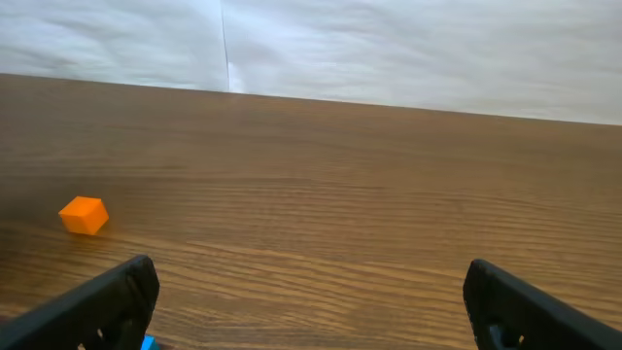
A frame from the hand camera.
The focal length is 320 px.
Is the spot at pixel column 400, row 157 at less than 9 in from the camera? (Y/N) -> N
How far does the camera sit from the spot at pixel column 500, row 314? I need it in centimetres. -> ~8.1 cm
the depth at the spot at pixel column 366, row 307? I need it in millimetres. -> ~262 mm
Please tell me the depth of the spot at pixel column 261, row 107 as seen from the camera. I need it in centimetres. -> ~58.1 cm
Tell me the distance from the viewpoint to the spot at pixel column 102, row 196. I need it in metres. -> ~0.366 m
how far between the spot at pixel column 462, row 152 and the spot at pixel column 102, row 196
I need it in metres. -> ~0.485 m
